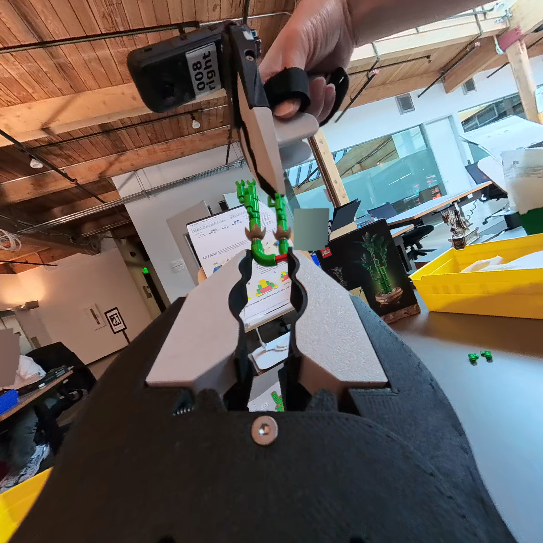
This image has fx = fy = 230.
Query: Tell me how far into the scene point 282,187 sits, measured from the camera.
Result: 17.0 cm
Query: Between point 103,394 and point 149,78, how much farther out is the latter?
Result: 13.8 cm
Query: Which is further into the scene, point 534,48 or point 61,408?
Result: point 534,48
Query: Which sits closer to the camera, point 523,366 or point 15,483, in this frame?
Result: point 523,366
